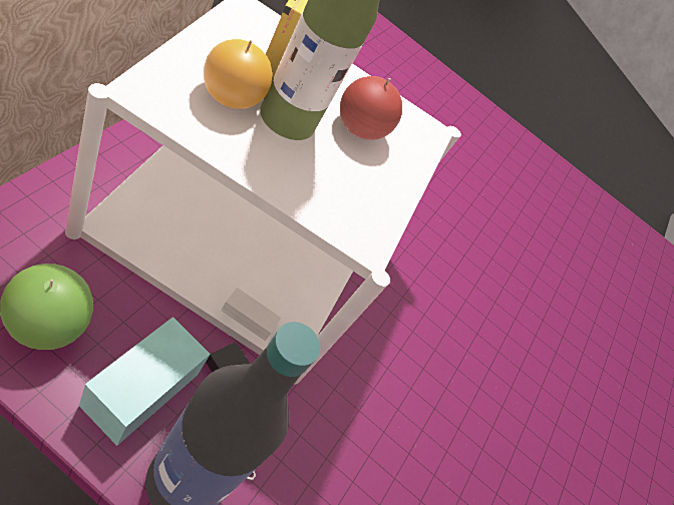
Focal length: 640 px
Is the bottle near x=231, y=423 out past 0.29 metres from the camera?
yep
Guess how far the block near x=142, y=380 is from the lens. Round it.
0.60 metres
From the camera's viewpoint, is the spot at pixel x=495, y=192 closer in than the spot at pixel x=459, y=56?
yep
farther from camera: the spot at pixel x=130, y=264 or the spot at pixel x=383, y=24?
the spot at pixel x=383, y=24
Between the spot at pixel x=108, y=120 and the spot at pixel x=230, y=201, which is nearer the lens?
the spot at pixel x=230, y=201
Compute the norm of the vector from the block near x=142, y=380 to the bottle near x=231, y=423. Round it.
0.19 metres
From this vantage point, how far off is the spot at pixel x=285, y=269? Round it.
0.80 metres
